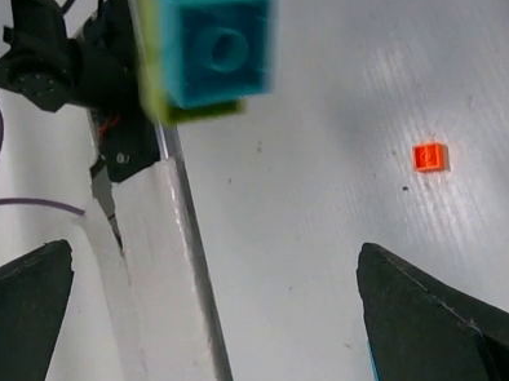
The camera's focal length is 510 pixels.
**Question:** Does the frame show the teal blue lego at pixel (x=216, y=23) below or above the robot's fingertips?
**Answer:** above

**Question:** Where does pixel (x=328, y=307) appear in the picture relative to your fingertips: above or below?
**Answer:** below

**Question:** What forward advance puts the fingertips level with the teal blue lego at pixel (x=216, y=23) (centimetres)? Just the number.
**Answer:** 5.2

